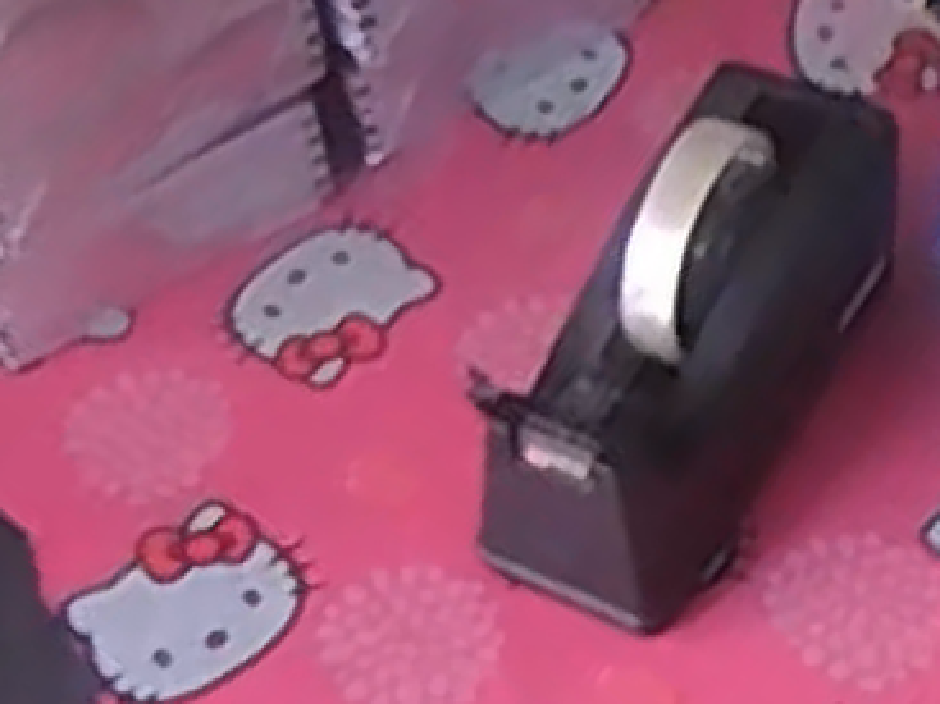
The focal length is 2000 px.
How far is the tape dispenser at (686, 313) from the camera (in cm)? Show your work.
Endpoints: (817, 86), (535, 591)
Real span ≈ 20.9 cm
Apparent span = √((817 - 535)² + (591 - 86)²) = 578 px
Depth = focal length · real span / apparent span = 2000 · 20.9 / 578 = 72.3 cm
